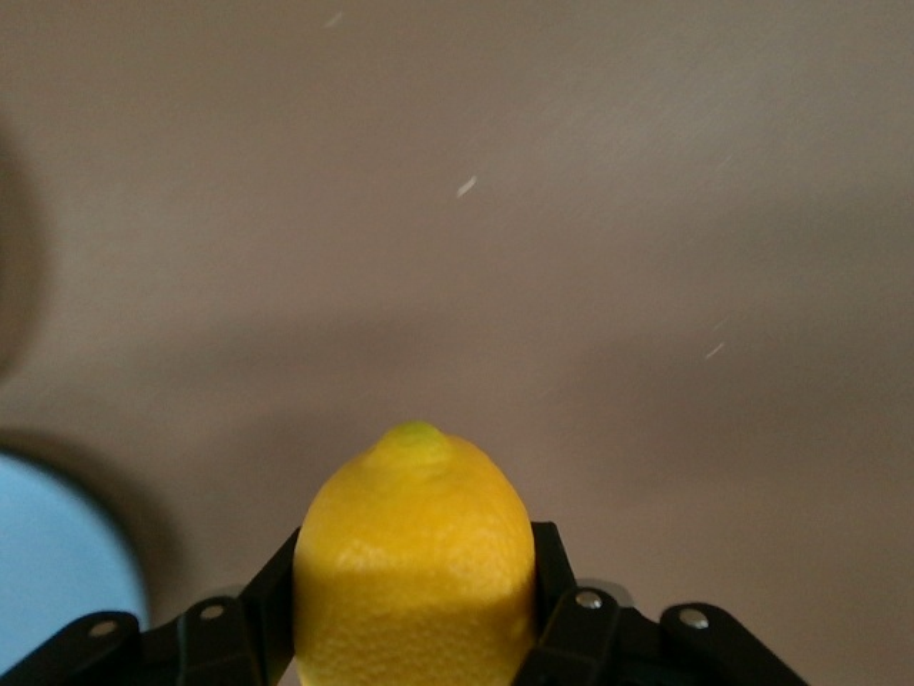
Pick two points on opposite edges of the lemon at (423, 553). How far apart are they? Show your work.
Actual size ≈ 5.5 cm
Edges: (294, 553), (533, 553)
Apparent size = 533 − 294 = 239 px
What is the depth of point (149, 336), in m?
0.291
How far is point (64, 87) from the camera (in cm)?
26.6
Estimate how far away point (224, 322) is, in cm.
29.0
